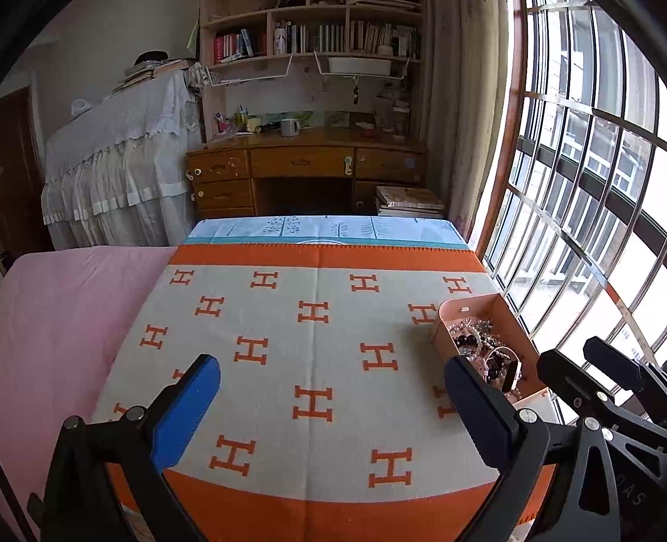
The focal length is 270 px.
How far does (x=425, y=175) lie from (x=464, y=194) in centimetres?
45.6

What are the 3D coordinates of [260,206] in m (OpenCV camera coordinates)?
(-0.390, -0.347, 1.361)

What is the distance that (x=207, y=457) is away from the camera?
0.220m

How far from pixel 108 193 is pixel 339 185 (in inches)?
53.10

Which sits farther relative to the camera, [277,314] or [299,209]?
[299,209]

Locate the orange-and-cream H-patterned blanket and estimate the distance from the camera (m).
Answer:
[313, 335], 0.368 m

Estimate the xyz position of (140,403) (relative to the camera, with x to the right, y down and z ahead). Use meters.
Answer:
(-0.261, 0.175, 0.258)

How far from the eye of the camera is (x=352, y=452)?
0.239 meters

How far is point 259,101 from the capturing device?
4.610 ft

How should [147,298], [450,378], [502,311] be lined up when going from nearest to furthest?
[450,378], [502,311], [147,298]

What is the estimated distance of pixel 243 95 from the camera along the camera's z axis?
4.502ft

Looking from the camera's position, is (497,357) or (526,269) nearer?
(497,357)

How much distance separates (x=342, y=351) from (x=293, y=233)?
324mm

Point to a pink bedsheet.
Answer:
(57,317)

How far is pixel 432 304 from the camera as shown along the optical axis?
415mm

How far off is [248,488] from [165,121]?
153.5 centimetres

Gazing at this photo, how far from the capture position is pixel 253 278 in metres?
0.461

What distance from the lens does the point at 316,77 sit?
4.341 ft

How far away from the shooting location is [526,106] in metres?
0.651
